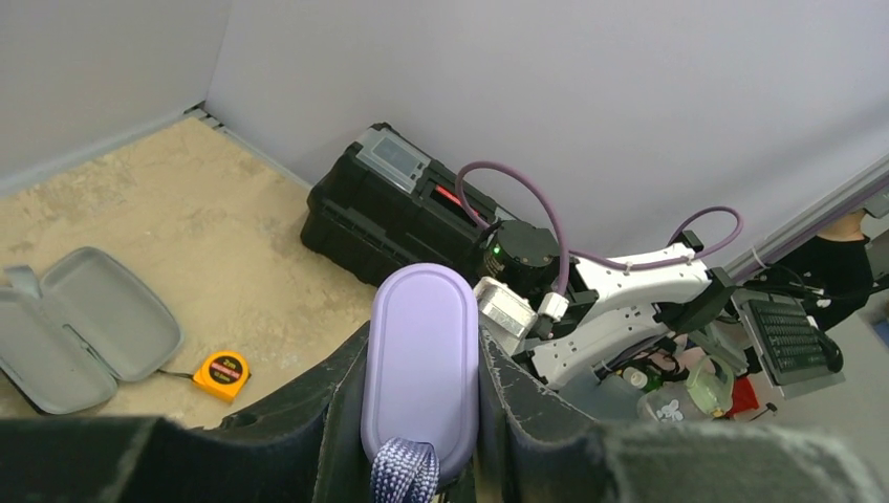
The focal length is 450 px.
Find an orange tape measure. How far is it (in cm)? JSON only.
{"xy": [221, 374], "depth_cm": 56.8}
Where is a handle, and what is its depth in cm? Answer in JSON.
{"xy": [419, 356], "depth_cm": 10.9}
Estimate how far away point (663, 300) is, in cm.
54.7
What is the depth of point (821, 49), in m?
0.647
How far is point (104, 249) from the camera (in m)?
0.608
